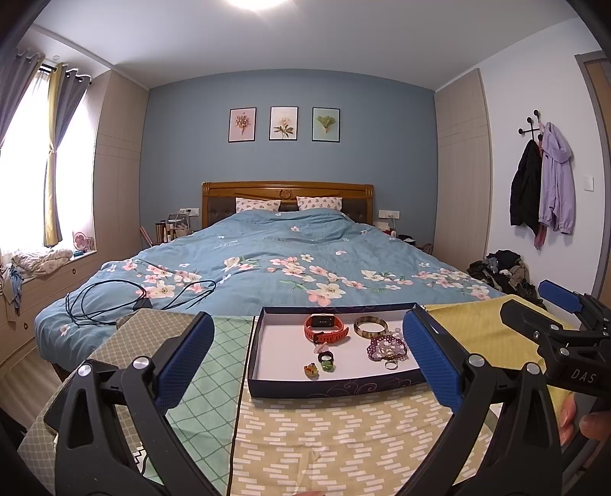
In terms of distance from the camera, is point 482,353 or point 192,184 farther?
point 192,184

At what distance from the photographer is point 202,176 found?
7.652 ft

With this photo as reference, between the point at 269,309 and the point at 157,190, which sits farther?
the point at 157,190

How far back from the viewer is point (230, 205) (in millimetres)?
2295

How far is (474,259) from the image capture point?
186.5 centimetres

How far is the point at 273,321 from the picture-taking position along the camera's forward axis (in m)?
0.404

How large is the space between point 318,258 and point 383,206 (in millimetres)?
1690

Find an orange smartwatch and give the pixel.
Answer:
(325, 329)

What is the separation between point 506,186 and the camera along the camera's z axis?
1400mm

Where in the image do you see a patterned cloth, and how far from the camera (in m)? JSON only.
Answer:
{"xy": [325, 439], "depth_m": 0.177}

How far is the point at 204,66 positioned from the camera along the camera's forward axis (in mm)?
1853

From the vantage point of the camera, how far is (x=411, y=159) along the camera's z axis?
241.9cm

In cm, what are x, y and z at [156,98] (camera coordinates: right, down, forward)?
(-191.7, -186.6, 206.4)

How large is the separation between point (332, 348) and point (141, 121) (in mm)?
3186

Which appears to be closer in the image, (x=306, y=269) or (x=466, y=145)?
(x=306, y=269)

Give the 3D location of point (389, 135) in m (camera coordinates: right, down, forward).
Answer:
(0.918, -1.255, 2.349)

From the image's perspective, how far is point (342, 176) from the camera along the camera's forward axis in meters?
2.425

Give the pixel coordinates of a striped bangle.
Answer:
(370, 327)

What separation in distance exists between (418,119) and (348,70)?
3.335 feet

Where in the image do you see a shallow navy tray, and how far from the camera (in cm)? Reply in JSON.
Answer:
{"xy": [328, 387], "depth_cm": 23.4}

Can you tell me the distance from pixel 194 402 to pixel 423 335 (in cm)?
26.0
